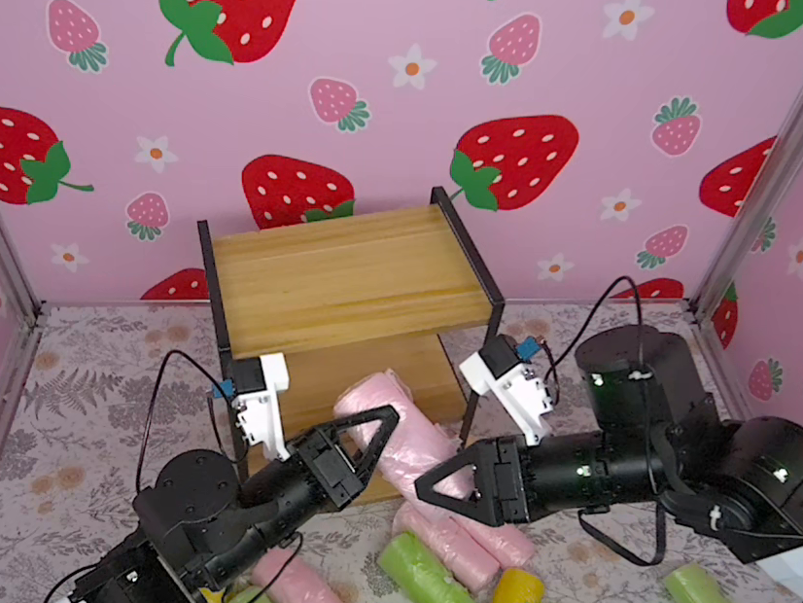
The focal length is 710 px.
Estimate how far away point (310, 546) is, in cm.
95.3
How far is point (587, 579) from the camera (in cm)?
92.3
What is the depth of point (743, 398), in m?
1.163
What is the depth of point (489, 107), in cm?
99.4
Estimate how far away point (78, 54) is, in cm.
94.0
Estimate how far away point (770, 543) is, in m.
0.428
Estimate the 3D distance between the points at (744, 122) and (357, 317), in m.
0.692
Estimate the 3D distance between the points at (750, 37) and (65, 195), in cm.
98.2
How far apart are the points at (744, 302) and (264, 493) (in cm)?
98.7
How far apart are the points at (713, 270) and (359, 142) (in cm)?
65.7
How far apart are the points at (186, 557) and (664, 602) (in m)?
0.678
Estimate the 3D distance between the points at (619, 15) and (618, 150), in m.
0.206
